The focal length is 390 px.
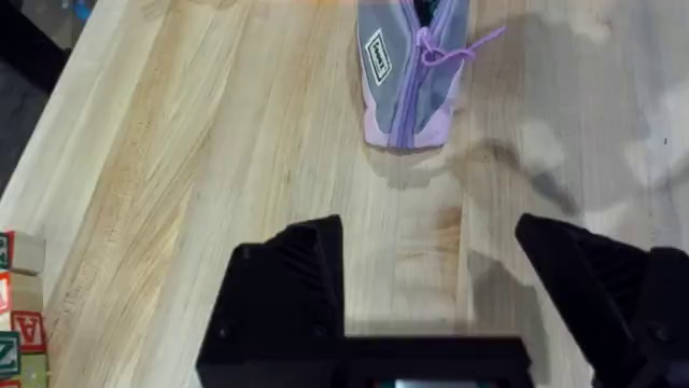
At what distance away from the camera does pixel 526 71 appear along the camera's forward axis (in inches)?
13.82

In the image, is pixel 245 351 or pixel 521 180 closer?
pixel 245 351

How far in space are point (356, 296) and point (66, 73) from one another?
37.1cm

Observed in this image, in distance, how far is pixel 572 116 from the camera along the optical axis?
1.089ft

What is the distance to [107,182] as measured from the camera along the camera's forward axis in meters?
0.35

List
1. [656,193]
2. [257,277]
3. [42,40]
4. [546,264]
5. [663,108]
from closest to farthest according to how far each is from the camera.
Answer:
[257,277]
[546,264]
[656,193]
[663,108]
[42,40]

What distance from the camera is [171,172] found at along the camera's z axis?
13.76 inches

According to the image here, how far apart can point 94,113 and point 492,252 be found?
1.261 ft

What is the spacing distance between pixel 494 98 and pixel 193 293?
302 millimetres

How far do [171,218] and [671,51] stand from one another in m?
0.46

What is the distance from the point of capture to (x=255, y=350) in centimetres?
11.6

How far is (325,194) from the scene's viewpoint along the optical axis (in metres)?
0.33

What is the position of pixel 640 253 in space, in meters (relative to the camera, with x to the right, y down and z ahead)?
(0.128, 0.024, 0.168)

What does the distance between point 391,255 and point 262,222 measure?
4.30 inches

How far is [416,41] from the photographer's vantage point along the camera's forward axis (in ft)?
0.84

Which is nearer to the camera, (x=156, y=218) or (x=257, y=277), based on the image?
(x=257, y=277)

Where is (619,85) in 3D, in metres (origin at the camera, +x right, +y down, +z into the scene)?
(0.240, -0.097, 0.338)

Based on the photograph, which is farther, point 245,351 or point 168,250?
point 168,250

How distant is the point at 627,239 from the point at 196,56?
1.346 ft

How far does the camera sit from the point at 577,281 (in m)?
0.17

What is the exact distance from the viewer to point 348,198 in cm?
32.5

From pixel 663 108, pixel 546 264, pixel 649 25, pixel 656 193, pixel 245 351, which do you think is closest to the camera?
pixel 245 351

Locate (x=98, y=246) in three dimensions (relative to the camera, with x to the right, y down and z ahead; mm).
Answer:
(-206, 41, 332)
